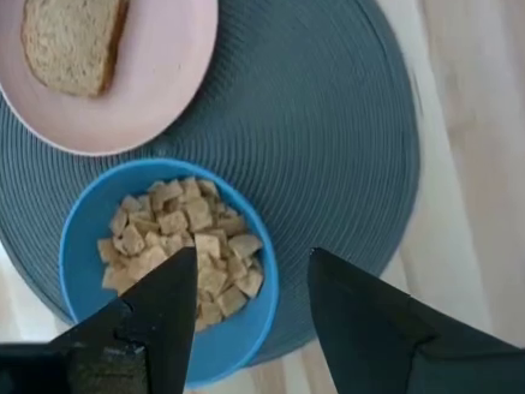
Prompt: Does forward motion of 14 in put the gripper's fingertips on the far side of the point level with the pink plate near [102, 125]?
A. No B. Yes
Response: B.

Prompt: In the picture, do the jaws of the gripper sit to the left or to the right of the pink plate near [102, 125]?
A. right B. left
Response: A.

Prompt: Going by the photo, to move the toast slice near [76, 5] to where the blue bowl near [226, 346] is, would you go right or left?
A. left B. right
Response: B.

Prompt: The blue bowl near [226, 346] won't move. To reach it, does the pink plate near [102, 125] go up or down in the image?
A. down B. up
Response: A.

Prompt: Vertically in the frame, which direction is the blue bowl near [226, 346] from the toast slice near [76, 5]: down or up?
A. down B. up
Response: A.

